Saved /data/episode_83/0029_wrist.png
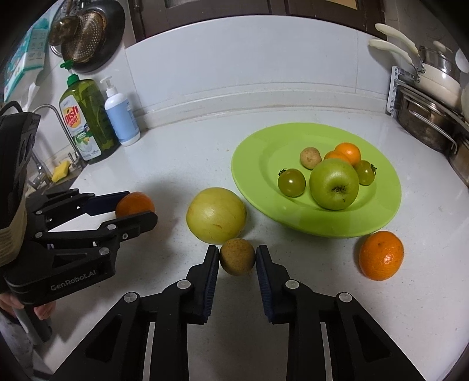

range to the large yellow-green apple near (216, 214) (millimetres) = 134
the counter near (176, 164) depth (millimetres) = 268
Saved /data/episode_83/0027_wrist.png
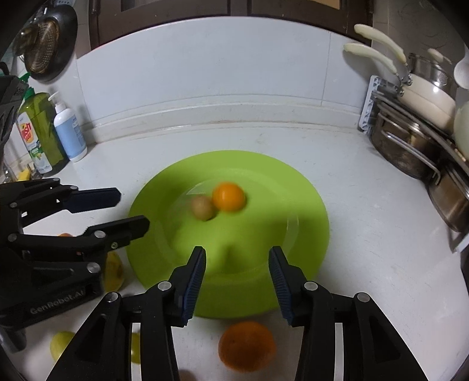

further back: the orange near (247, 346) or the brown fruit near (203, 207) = brown fruit
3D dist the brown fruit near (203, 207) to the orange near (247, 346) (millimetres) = 138
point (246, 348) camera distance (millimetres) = 84
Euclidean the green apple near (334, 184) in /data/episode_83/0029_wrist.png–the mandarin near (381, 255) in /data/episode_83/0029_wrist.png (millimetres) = 72
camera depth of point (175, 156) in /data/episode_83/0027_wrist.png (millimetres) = 304
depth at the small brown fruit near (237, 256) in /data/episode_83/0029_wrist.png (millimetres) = 112
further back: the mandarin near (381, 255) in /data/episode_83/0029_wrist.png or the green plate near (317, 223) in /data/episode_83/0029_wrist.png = green plate
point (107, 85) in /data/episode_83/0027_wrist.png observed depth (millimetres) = 304
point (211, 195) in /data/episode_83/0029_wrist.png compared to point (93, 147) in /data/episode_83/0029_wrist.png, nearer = point (211, 195) in /data/episode_83/0029_wrist.png
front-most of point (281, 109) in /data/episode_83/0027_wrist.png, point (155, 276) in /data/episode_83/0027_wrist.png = point (155, 276) in /data/episode_83/0027_wrist.png
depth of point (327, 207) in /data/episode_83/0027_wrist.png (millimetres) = 214
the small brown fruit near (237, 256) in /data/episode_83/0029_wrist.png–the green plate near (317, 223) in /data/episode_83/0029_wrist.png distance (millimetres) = 77
